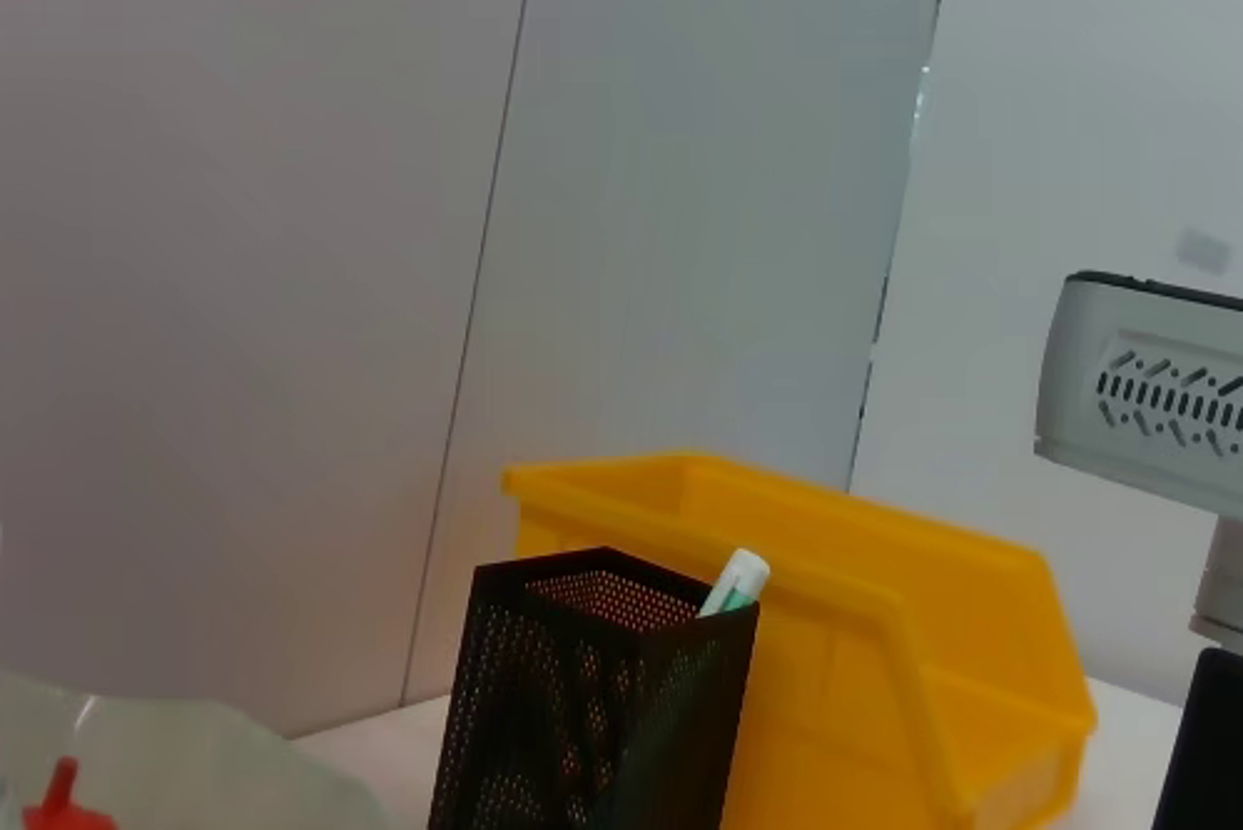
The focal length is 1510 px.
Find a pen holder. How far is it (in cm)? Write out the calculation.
Position in the image: (596, 704)
Edges: (455, 690), (732, 740)
Size in pixels = sqrt((732 - 455)^2 + (740 - 690)^2) = 281 px
Real size: about 9.5 cm
Depth = focal length * real size / size in pixels = 1510 * 9.5 / 281 = 51.0 cm
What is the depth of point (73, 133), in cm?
48.6
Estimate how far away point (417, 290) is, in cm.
63.0
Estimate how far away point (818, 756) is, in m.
0.540
